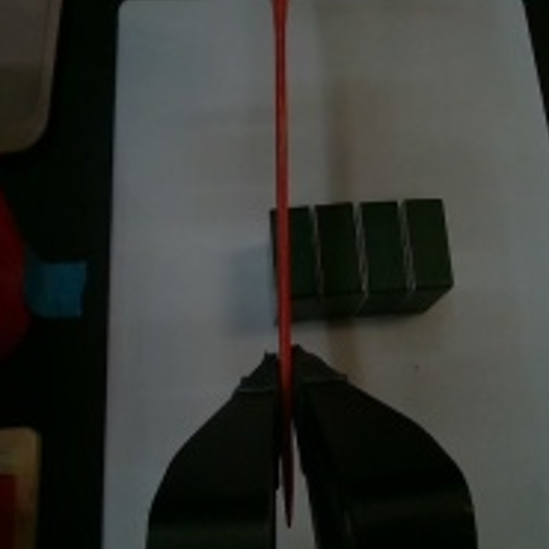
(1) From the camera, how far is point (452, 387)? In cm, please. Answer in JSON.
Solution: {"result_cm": 23.2}
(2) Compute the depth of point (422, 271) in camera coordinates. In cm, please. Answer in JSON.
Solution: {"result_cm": 21.3}
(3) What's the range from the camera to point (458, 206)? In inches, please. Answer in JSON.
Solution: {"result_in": 10.4}
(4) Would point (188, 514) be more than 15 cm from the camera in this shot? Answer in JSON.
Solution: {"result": false}
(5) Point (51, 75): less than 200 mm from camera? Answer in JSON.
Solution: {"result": false}
